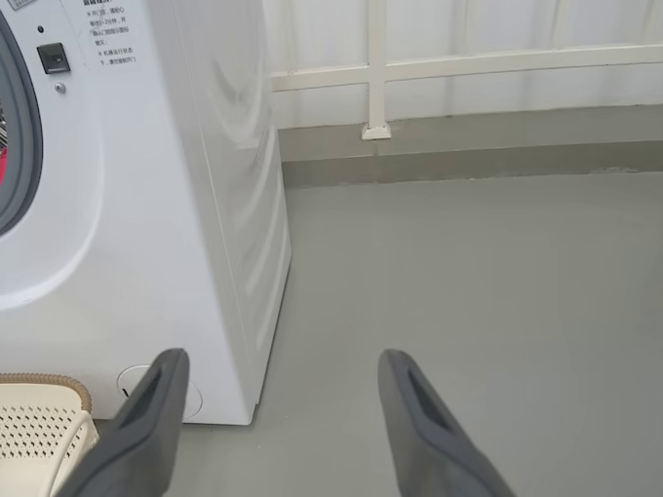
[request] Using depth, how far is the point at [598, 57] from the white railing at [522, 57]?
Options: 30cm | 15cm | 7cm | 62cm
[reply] 15cm
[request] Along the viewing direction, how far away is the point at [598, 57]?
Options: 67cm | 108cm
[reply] 108cm
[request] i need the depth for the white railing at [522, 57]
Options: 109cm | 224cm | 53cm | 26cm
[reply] 109cm
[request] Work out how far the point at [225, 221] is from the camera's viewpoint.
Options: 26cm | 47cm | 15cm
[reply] 47cm
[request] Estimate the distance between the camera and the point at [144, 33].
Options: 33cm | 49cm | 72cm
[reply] 33cm
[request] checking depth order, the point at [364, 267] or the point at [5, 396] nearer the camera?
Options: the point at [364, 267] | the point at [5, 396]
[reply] the point at [5, 396]
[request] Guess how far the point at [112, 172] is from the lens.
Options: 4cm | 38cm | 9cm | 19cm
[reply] 38cm
